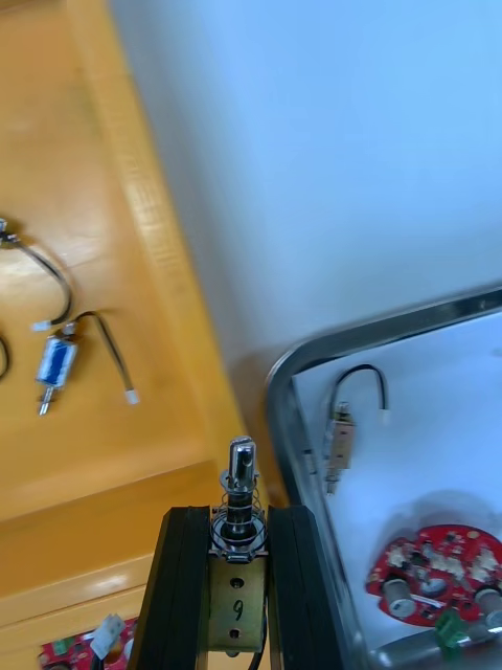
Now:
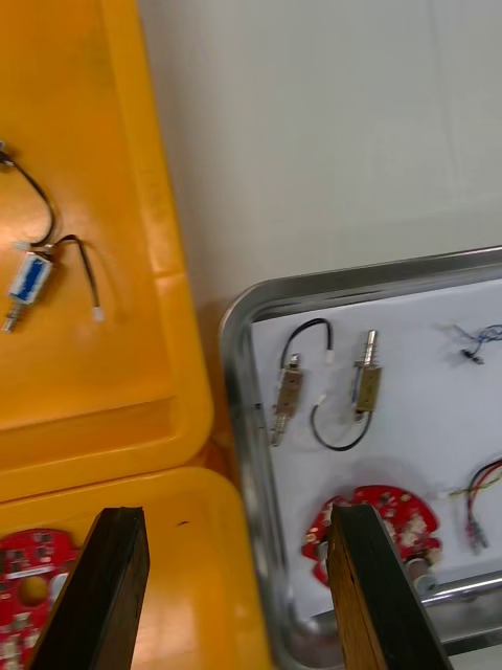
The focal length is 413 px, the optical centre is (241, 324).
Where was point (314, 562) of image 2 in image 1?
[379, 598]
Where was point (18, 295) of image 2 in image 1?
[47, 380]
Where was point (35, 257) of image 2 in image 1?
[57, 340]
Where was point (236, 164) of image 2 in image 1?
[259, 203]
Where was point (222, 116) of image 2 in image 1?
[236, 149]
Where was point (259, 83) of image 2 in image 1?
[275, 103]
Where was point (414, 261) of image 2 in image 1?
[473, 296]
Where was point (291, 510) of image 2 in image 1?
[352, 552]
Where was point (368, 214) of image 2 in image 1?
[412, 237]
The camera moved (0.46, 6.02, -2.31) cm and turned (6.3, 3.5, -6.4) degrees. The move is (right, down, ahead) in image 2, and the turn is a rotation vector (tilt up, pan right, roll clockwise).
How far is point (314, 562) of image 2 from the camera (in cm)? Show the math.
In image 1: (379, 598)
Lens distortion: small
Without the rotation = (379, 598) rotated by (-6.3, -3.5, 6.4) degrees = (326, 677)
Parallax in y = 677 - 562 = 115 px
Pixels from centre = 677 - 324 = 353 px
Depth = (focal length · move down - pixels from centre · move ahead) / parallax = (413 · 6.02 - 353 · (-2.31)) / 115 = (2486.26 - (-815.43)) / 115 = 3301.69 / 115 = 28.7 cm
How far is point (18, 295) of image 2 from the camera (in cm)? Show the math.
In image 1: (47, 380)
Lens distortion: small
Without the rotation = (47, 380) rotated by (-6.3, -3.5, 6.4) degrees = (3, 405)
Parallax in y = 405 - 295 = 110 px
Pixels from centre = 405 - 324 = 81 px
Depth = (focal length · move down - pixels from centre · move ahead) / parallax = (413 · 6.02 - 81 · (-2.31)) / 110 = (2486.26 - (-187.11)) / 110 = 2673.37 / 110 = 24.3 cm
